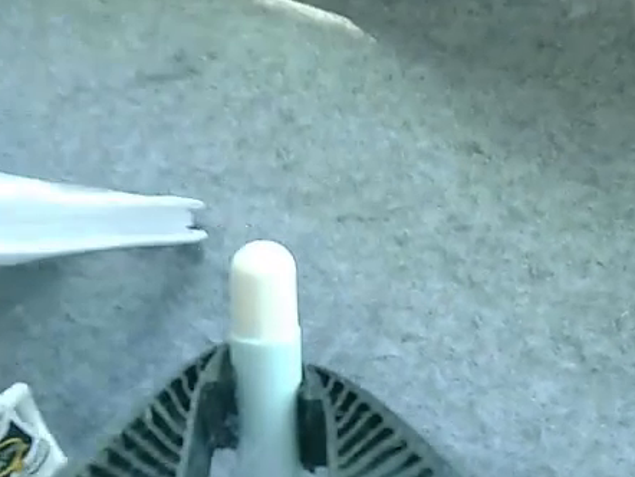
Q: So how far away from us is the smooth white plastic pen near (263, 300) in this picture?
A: roughly 12.0 cm
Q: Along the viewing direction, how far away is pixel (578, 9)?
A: roughly 38.4 cm
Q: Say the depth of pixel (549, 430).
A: roughly 26.3 cm
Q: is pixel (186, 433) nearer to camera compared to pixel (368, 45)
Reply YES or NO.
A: YES
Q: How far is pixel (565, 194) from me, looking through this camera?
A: roughly 32.1 cm
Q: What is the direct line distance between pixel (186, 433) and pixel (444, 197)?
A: roughly 24.2 cm
